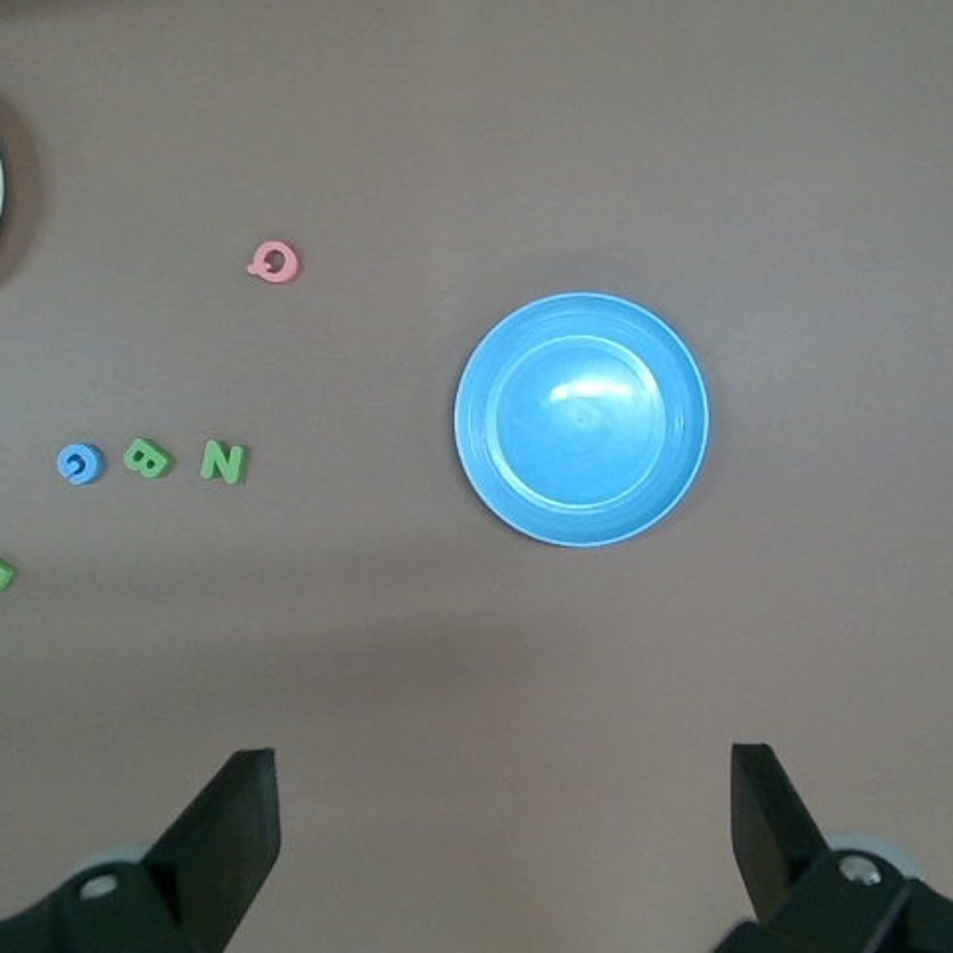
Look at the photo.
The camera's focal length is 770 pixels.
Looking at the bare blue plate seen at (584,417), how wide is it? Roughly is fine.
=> about 20 cm
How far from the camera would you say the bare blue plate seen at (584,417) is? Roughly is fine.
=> about 62 cm
